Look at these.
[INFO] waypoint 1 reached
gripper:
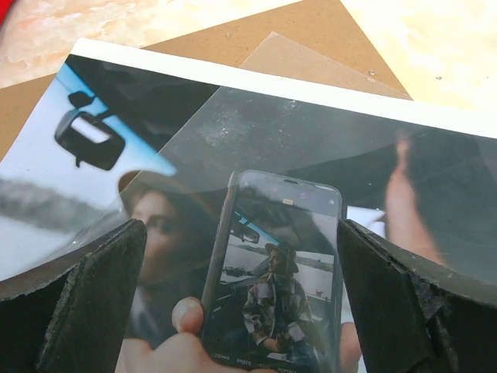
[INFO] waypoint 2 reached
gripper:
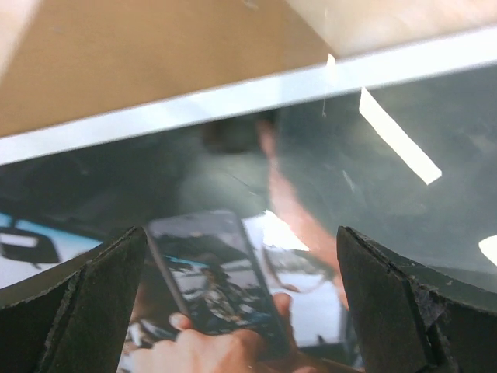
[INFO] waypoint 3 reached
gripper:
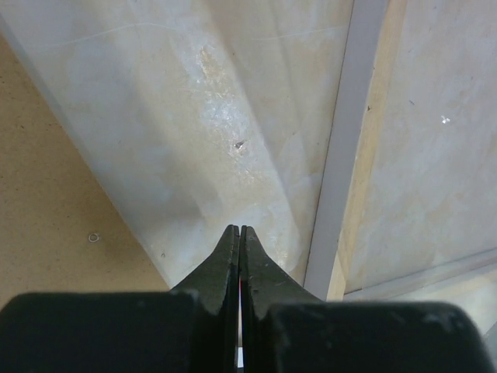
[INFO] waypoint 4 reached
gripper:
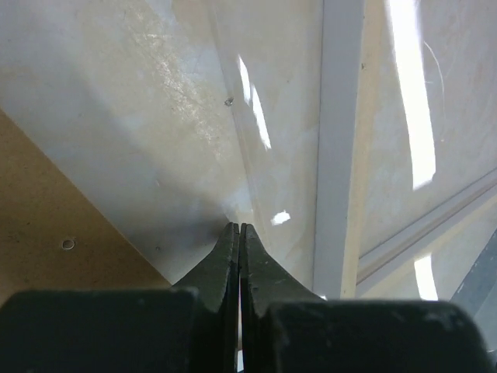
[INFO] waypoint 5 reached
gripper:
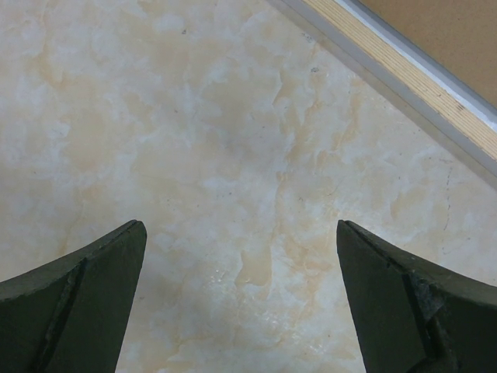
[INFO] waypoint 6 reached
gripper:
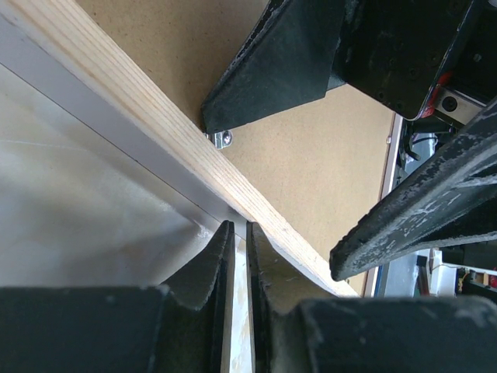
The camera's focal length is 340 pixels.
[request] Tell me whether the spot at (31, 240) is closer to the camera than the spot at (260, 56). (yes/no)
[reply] Yes
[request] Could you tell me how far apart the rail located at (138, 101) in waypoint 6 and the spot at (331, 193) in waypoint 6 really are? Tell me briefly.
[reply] Estimated: 207 millimetres.
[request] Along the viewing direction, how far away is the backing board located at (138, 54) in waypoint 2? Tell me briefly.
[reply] About 185 millimetres.
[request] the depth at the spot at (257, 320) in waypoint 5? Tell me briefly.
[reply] Around 279 millimetres.
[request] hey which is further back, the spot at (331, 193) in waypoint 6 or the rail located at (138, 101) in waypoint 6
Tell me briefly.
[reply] The spot at (331, 193) in waypoint 6 is deeper.
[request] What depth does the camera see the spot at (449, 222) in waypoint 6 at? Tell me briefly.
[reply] The depth is 101 millimetres.
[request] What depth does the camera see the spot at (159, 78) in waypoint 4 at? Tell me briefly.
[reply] It's roughly 113 millimetres from the lens.
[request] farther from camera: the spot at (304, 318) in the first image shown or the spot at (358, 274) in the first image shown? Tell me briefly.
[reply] The spot at (304, 318) in the first image shown is the more distant one.
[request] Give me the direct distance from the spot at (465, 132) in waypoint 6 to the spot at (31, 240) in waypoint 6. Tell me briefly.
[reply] Just about 112 millimetres.
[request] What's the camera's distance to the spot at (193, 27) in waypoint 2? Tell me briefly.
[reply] Estimated at 176 millimetres.
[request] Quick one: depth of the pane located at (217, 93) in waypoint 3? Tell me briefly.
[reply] 149 millimetres.
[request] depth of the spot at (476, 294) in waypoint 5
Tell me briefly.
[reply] I'd estimate 74 millimetres.
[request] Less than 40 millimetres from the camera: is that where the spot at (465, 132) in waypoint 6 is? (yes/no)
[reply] No
